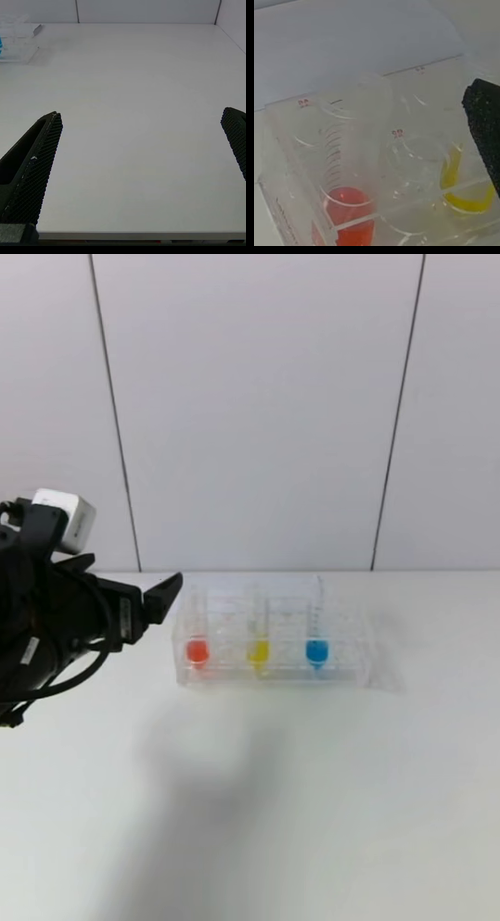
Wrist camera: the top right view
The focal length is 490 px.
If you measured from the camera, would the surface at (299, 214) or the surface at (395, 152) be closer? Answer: Pretty sure it's the surface at (299, 214).
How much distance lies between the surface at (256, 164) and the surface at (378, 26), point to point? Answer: I'd say 7.1 in.
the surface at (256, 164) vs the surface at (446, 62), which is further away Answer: Farther: the surface at (446, 62)
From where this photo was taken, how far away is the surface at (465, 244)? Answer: Roughly 12.5 in.
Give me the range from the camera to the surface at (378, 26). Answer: Around 17.3 in.
